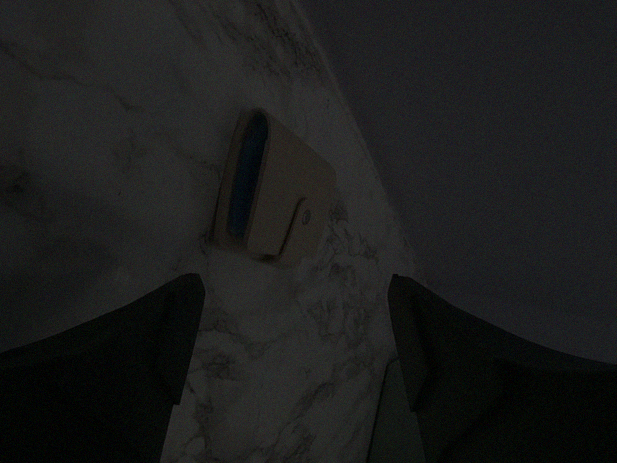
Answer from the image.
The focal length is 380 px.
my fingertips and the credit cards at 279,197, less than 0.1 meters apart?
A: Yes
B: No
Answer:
A
